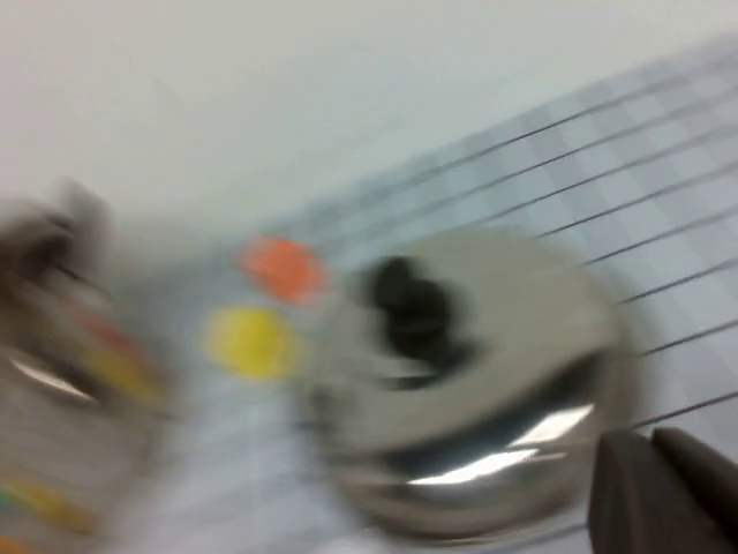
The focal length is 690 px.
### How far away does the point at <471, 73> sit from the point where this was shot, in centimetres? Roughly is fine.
55 cm

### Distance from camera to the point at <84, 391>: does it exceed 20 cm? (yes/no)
yes

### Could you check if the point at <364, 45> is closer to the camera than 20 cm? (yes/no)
no

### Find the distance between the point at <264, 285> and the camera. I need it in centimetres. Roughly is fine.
55 cm

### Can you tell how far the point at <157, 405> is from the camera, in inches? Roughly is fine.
20 in

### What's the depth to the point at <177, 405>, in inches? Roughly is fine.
21 in

